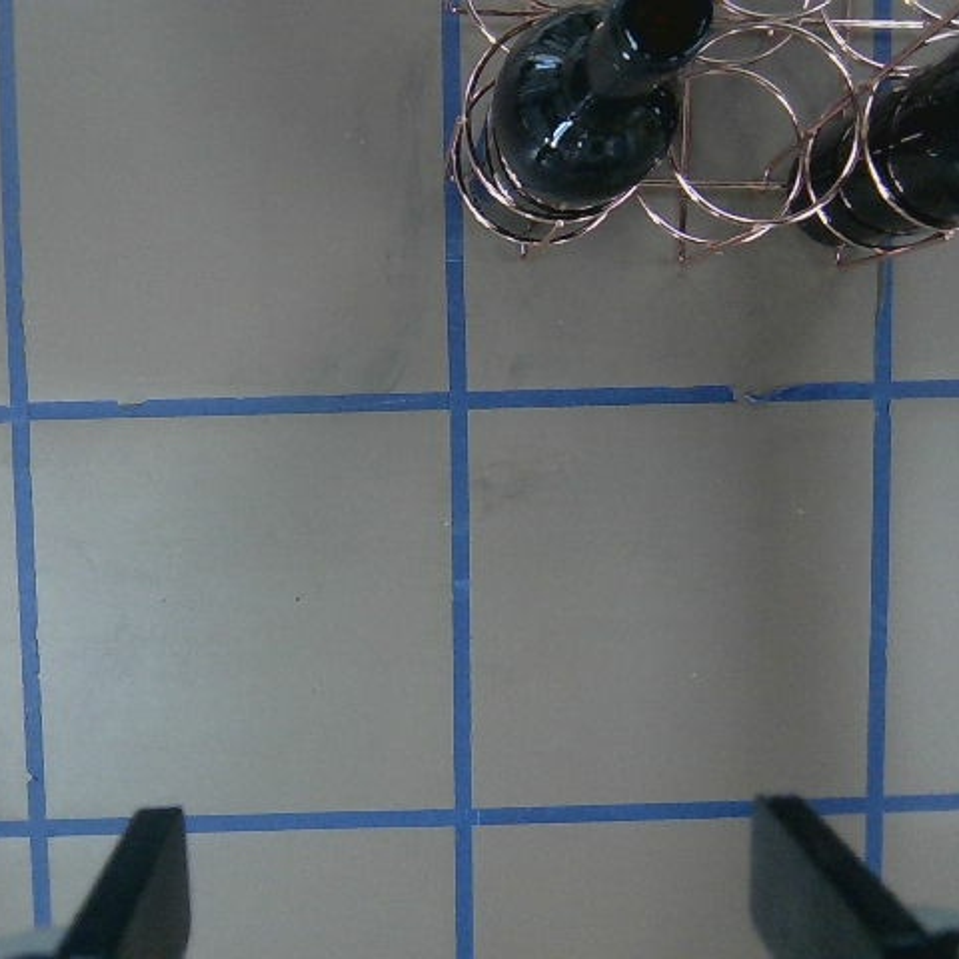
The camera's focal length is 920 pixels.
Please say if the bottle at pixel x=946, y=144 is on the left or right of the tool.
right

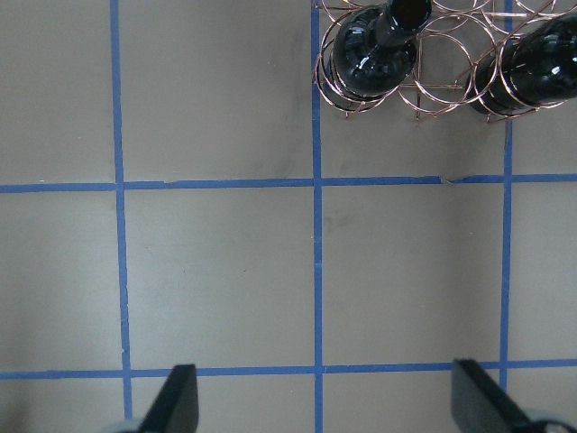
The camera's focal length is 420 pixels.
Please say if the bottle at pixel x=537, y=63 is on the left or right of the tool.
right

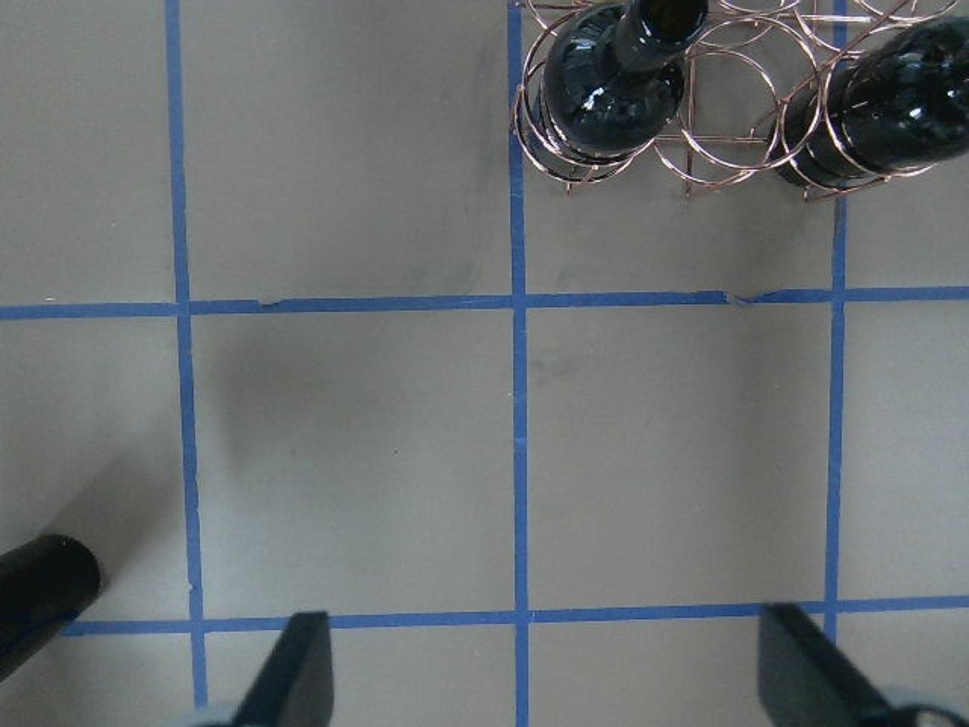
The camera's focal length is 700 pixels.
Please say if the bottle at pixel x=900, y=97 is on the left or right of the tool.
right

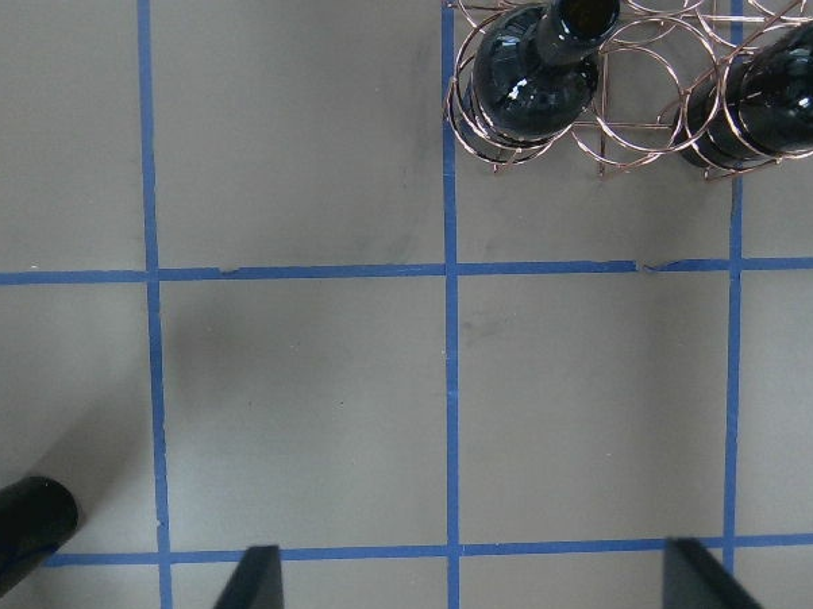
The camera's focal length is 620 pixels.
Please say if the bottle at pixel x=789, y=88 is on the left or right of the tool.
right

